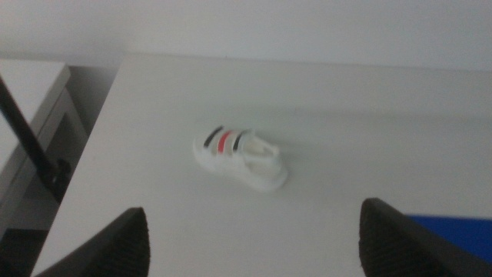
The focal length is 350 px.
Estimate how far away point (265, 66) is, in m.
0.603
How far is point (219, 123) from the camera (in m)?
0.506
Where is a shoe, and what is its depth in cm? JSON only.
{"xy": [240, 157], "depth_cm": 40.6}
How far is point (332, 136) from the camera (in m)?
0.495
